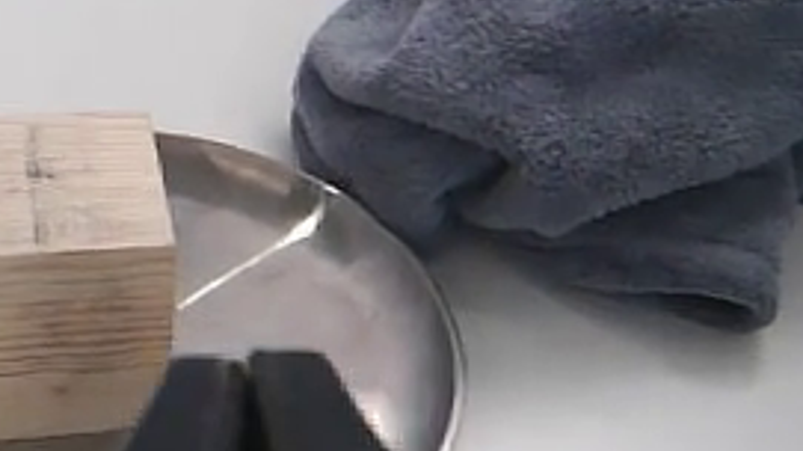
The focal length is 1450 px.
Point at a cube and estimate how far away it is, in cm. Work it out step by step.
Location: (45, 268)
Edge pixels: (39, 118), (57, 435)
Apparent size = sqrt((57 - 39)**2 + (435 - 118)**2) = 318 px
Physical size ~ 10.9 cm
Depth = focal length * physical size / apparent size = 1450 * 10.9 / 318 = 49.7 cm
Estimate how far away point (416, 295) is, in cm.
54.7
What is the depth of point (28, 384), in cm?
48.3
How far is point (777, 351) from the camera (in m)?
0.56
